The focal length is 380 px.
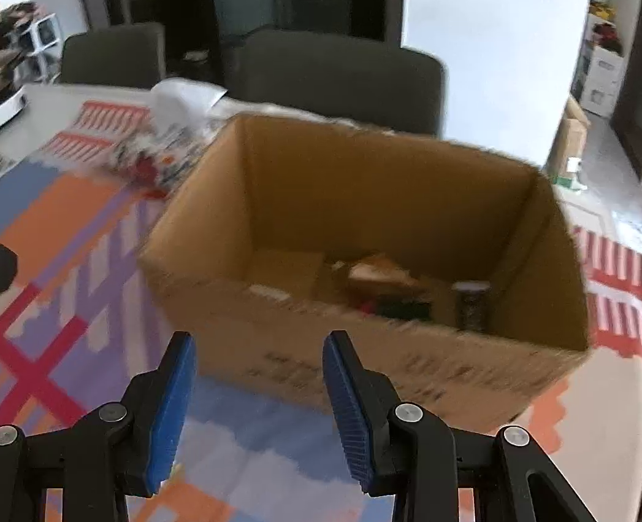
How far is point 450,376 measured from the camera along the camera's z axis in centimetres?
17.3

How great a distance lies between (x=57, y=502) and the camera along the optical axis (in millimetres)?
192

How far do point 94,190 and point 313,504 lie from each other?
0.449 meters

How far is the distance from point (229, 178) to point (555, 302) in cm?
23.5

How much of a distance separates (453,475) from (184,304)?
157 mm

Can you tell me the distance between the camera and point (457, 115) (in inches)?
47.42

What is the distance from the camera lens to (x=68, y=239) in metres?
0.372

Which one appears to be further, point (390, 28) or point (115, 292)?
point (390, 28)

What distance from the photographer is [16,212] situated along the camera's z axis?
1.319ft

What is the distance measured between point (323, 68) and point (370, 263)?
1.359 feet

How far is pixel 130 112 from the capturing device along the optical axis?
0.554 meters

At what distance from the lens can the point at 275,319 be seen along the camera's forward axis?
0.559 ft

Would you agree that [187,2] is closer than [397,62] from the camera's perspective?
No

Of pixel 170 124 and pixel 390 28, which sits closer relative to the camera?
pixel 170 124

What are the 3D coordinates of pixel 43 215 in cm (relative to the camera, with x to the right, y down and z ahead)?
(-36.3, -5.6, 39.8)

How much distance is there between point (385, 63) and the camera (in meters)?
0.537

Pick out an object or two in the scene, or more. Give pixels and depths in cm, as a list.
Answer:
- cardboard box (377,257): 32.3 cm

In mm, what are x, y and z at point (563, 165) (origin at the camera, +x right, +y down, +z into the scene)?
(913, -326, 1158)
